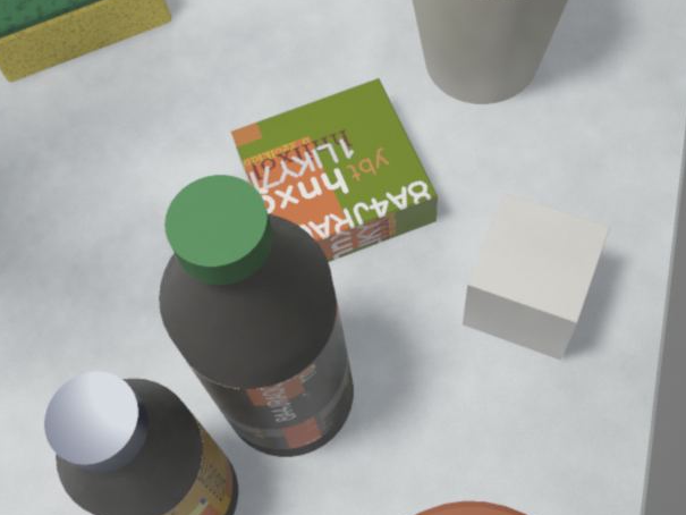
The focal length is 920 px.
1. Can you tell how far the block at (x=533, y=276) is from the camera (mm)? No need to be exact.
The block at (x=533, y=276) sits 384 millimeters from the camera.
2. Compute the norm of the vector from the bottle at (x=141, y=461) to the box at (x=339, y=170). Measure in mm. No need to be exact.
As the crow flies, the bottle at (x=141, y=461) to the box at (x=339, y=170) is 184 millimeters.
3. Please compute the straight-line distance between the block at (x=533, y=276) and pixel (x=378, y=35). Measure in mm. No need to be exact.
The distance of the block at (x=533, y=276) from pixel (x=378, y=35) is about 184 millimeters.
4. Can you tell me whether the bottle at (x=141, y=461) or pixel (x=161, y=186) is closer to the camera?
Comparing how far the bottle at (x=141, y=461) and pixel (x=161, y=186) are from the camera, the nearer is the bottle at (x=141, y=461).
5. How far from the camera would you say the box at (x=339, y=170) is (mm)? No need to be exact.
The depth at the box at (x=339, y=170) is 435 millimeters.
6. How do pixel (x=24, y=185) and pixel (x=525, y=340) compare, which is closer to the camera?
Looking at pixel (x=24, y=185) and pixel (x=525, y=340), what sits nearer the lens is pixel (x=525, y=340).
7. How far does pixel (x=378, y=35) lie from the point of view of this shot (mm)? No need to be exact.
Looking through the camera, pixel (x=378, y=35) is about 501 millimeters away.
